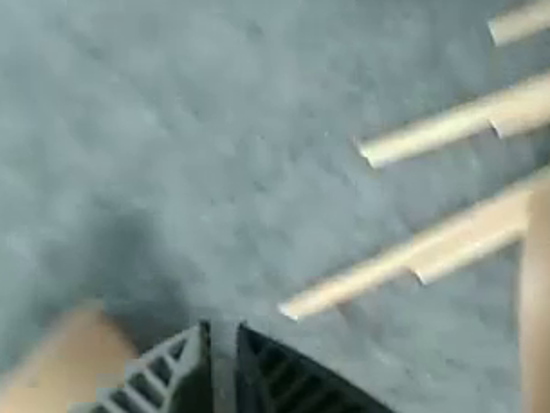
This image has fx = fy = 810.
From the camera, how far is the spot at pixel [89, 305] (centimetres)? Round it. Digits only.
27

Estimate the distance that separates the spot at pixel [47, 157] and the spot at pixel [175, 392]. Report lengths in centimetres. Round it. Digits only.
18

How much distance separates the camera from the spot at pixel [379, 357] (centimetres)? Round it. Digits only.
25

